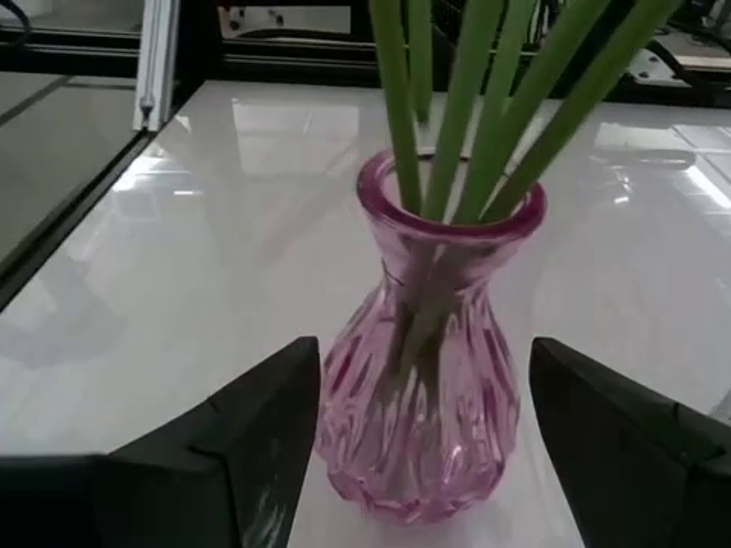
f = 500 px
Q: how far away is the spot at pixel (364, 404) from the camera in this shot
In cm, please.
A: about 12.6cm
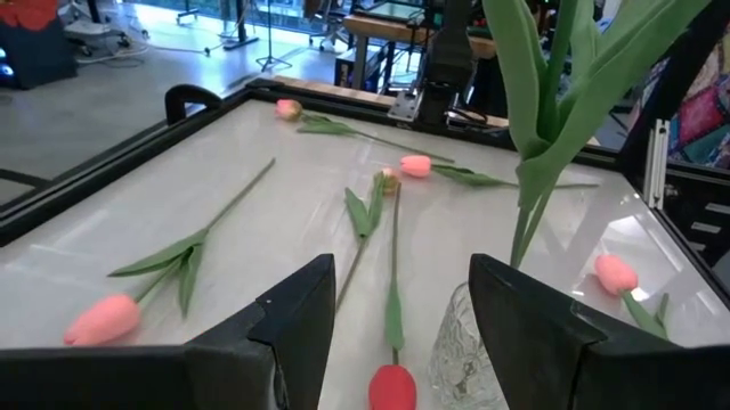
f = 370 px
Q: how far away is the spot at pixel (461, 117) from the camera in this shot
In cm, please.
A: about 70.5cm
